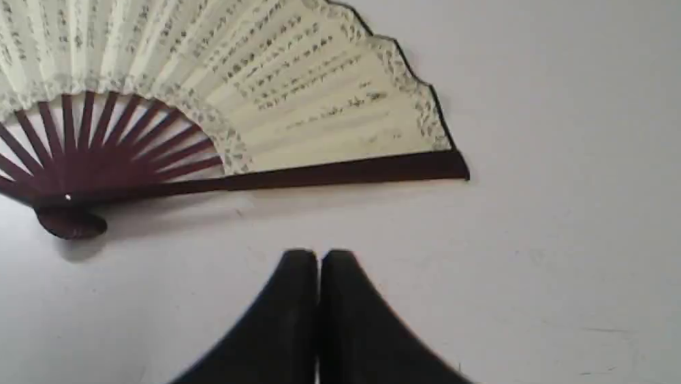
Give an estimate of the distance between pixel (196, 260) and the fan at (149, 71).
They're about 7.0 in apart.
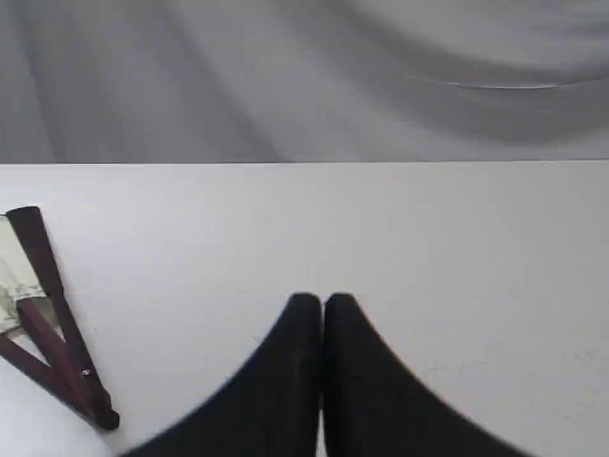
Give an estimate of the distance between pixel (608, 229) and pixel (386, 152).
They're about 33.4 in apart.
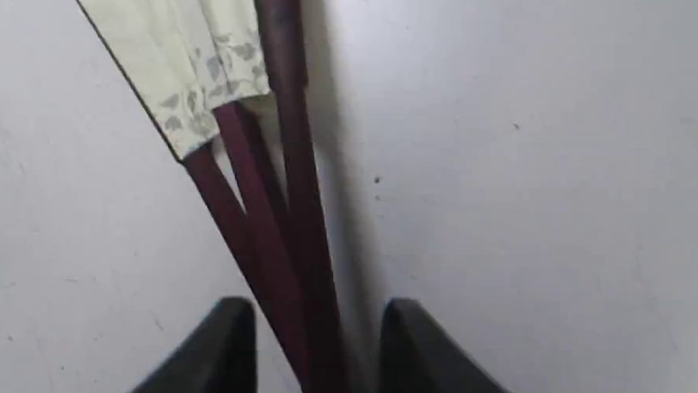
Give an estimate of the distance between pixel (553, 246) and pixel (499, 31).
They're about 2.8 in apart.
